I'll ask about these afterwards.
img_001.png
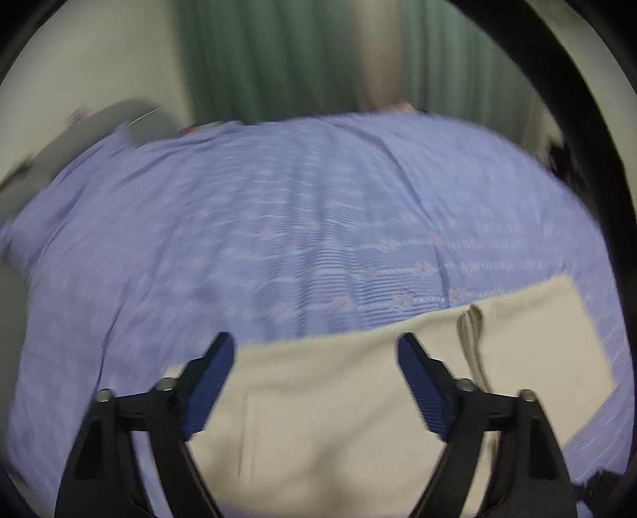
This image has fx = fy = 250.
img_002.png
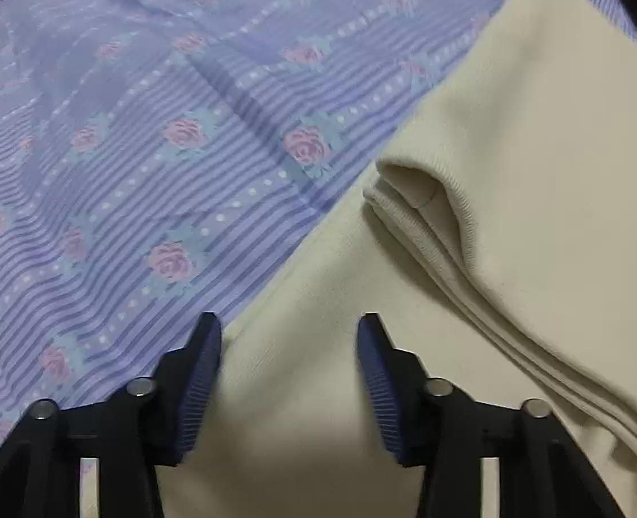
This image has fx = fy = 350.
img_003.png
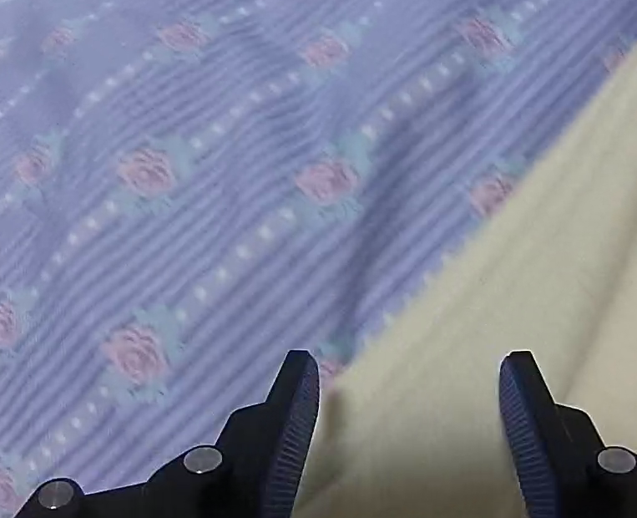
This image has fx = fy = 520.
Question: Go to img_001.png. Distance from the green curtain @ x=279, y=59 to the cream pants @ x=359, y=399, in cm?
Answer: 206.7 centimeters.

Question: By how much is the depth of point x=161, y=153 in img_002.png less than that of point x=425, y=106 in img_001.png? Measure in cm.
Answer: 134.5 centimeters.

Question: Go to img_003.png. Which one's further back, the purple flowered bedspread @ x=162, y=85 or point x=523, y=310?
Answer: The purple flowered bedspread @ x=162, y=85.

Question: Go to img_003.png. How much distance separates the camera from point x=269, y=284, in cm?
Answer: 17.3 centimeters.

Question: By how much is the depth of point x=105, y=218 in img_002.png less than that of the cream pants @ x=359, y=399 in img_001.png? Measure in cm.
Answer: 7.3 centimeters.

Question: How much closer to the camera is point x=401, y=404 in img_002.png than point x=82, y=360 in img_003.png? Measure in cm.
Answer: 9.7 centimeters.

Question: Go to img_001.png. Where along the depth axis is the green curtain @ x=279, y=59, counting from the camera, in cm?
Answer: 133.0 centimeters.

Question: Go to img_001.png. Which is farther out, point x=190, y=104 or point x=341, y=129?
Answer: Point x=190, y=104.

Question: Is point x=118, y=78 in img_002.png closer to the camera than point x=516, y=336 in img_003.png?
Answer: No.

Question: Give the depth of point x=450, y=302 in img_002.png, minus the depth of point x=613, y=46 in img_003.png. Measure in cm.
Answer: -4.1 centimeters.

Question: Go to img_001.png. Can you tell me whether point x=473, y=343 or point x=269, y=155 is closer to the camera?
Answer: Point x=473, y=343.

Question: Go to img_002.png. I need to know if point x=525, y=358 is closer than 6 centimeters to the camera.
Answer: No.

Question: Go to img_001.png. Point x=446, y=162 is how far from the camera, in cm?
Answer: 58.3 centimeters.

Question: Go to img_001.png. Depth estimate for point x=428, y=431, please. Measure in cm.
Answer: 19.8 centimeters.

